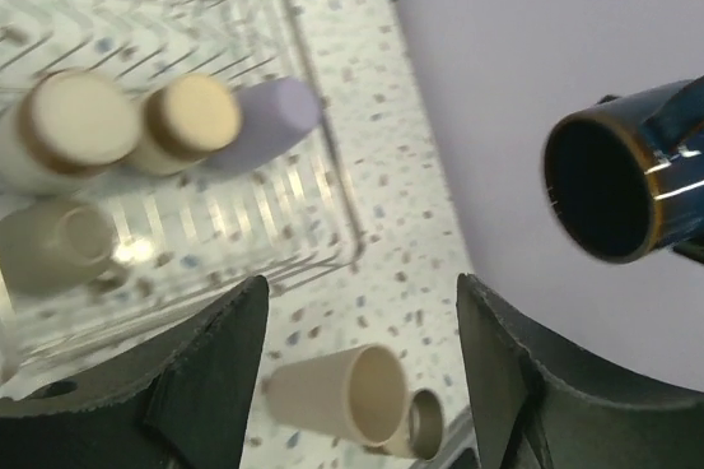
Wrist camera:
**Question:** Seen from the wrist camera, is moving the silvery-beige cup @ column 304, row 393 toward the black mug a move to the right or to the left?
**Answer:** right

**Question:** Which way in the image, up or down, should the robot move the silvery-beige cup to put it at the black mug?
**Answer:** up

**Question:** When the black mug is the comparison point, does the silvery-beige cup sit closer to the camera or farther from it?
**Answer:** farther

